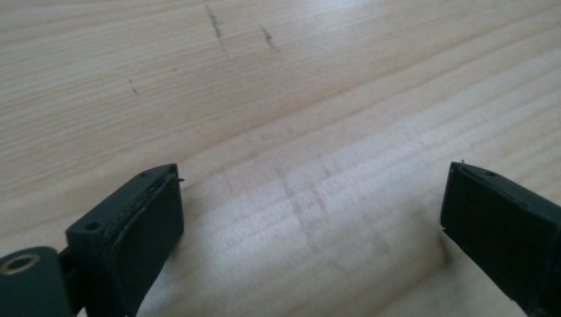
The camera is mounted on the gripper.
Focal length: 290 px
How far does the point at x=230, y=268 sit from the point at x=306, y=81? Report lengths in millimetres. No need to be exact.
roughly 81 mm
closer one? the point at x=371, y=274 / the point at x=175, y=28
The point at x=371, y=274.
Camera-to-point at x=275, y=112 range? Report lengths in millimetres. No need to be exact.
Approximately 118 mm.
Depth to the point at x=512, y=217, please. Report lengths in millimetres. No need to be exact.
Depth: 65 mm.
Estimate the camera's range to the point at x=230, y=268. Report lengths in millimetres. No need to be exact.
I'd estimate 93 mm.
What's the spatial distance between the point at x=275, y=112 and the point at x=371, y=274? Report lengths in millimetres. No need to be exact.
69 mm
